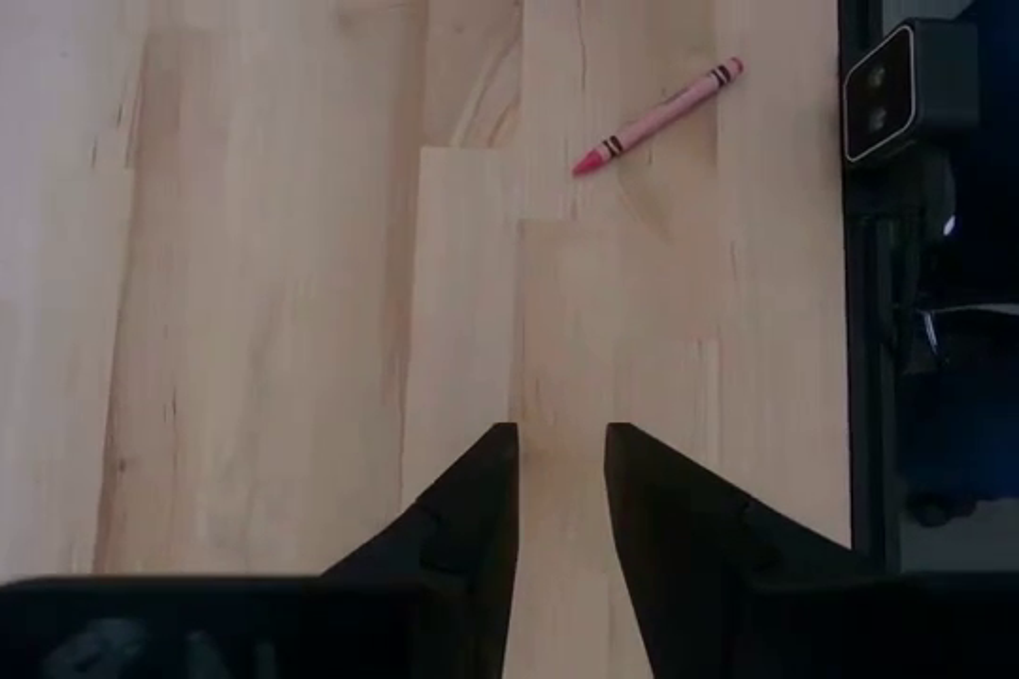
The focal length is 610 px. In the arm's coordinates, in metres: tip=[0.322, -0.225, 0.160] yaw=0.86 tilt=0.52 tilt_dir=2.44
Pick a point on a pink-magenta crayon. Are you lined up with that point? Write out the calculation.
Pink-magenta crayon: pixel (718, 78)
Spot straight below the gripper: (541, 452)
Error right in the picture: about 0.084 m
Error up in the picture: about 0.171 m
Picture right, in the arm's axes = (cos(yaw), sin(yaw)) = (cos(0.86), sin(0.86)) = (0.652, 0.758)
Picture up, in the arm's axes = (-sin(yaw), cos(yaw)) = (-0.758, 0.652)
Move = error right * picture right + error up * picture up = 0.084 * (0.652, 0.758) + 0.171 * (-0.758, 0.652) = (-0.075, 0.175) m
Goal = tip + move = (0.322, -0.225) + (-0.075, 0.175) = (0.247, -0.050) m
Length of the move = sqrt((-0.075)^2 + 0.175^2) = 0.190 m
Lined up (within 0.02 m)? 0.190 >= 0.02, so no
